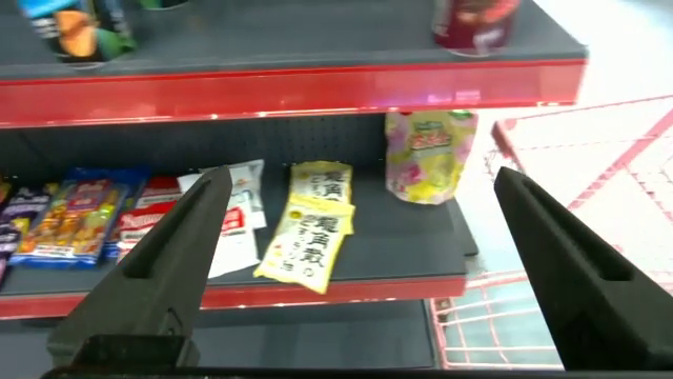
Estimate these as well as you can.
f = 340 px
camera depth of the pale pouch at pixel [430, 153] = 26in
measured depth of the yellow packet at pixel [314, 227] = 26in
point [651, 301] camera distance = 3in
